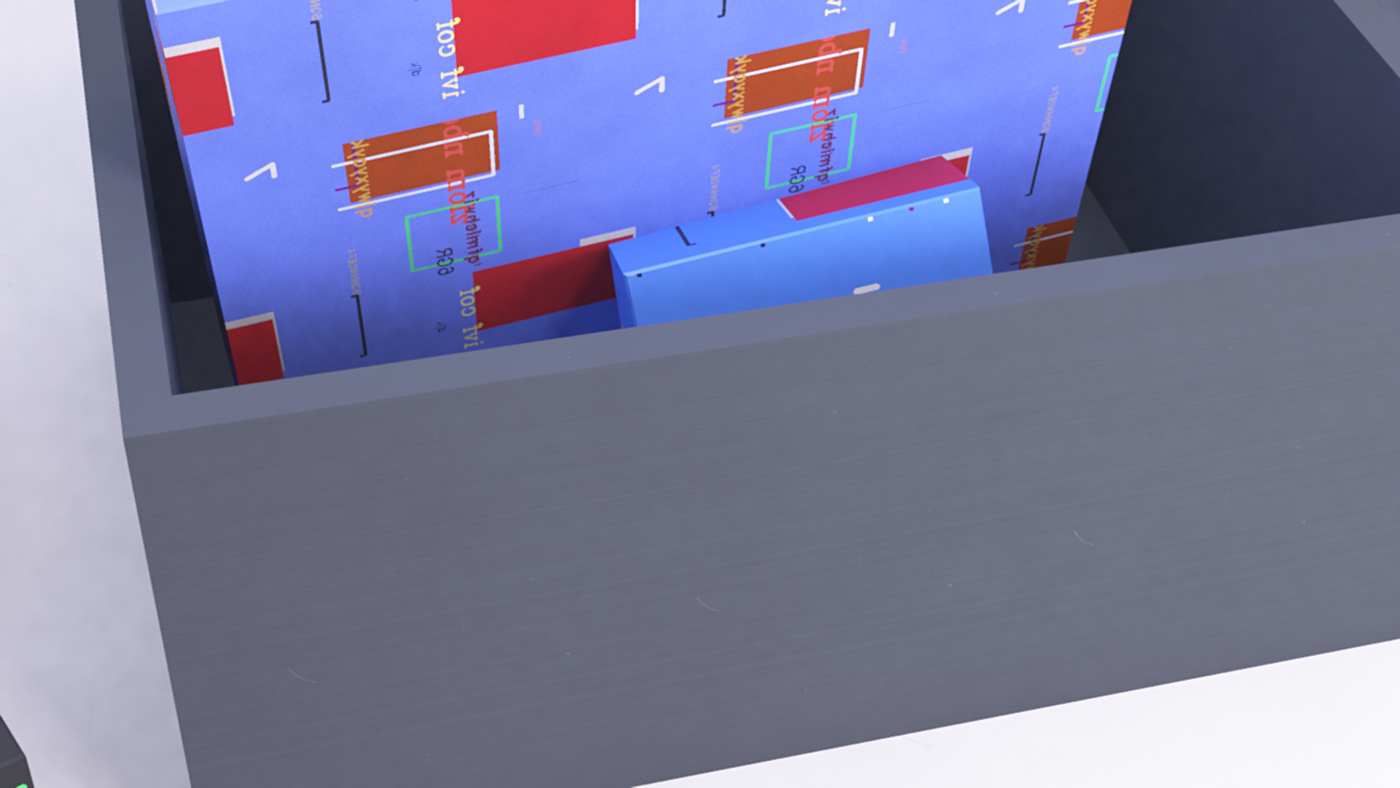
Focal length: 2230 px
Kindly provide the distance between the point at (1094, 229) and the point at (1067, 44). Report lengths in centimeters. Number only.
22.0
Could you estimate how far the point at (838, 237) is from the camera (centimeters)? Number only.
62.8
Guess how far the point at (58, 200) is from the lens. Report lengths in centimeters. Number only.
85.5
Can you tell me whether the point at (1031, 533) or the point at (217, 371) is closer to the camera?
point at (1031, 533)
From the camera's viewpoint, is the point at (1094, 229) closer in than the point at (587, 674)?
Nope.
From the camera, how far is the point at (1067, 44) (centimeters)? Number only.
64.7
